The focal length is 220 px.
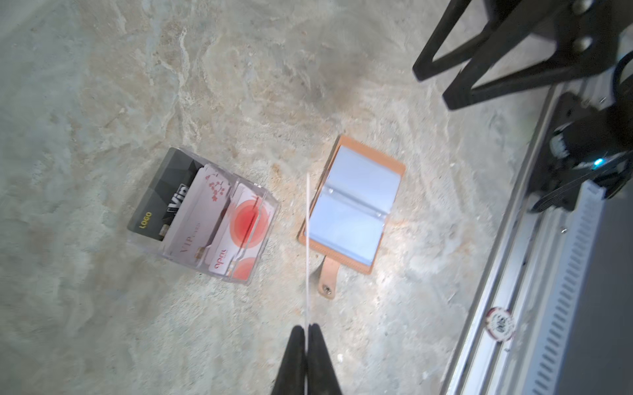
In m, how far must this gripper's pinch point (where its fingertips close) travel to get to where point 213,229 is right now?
0.169

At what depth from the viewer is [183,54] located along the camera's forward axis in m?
0.315

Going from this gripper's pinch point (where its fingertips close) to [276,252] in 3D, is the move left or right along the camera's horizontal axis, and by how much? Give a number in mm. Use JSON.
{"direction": "left", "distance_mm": 38}

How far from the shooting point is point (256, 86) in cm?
31.8

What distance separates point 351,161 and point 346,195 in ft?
0.158

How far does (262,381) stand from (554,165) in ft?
1.704

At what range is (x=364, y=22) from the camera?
0.375 meters

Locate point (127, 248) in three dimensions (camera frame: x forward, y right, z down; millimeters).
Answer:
(258, -209, 45)

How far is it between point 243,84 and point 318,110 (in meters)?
0.113

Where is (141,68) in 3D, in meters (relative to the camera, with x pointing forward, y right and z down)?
(0.304, -0.227, -0.180)

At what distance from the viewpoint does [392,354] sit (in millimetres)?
274

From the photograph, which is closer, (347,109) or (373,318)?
(373,318)

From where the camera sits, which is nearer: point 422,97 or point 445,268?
point 445,268

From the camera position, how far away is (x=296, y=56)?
33.9 centimetres

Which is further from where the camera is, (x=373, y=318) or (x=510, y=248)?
(x=510, y=248)

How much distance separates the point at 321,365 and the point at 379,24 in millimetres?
477

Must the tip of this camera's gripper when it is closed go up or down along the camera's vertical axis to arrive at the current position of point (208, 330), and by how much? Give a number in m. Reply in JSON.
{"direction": "down", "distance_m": 0.081}

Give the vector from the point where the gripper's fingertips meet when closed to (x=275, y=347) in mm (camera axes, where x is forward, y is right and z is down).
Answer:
(163, -37, 103)

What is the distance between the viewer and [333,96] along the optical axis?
0.335 m

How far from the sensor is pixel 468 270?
312mm

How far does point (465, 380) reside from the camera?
0.276m

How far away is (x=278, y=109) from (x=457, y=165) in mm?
286

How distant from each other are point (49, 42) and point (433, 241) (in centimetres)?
58.1

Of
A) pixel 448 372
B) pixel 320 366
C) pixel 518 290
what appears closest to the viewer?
pixel 320 366

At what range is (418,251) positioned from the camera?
30.5 cm

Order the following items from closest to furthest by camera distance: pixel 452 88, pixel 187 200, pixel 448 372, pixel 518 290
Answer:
pixel 452 88, pixel 187 200, pixel 448 372, pixel 518 290

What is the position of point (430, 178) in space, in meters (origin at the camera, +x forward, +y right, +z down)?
(0.332, 0.187, -0.041)
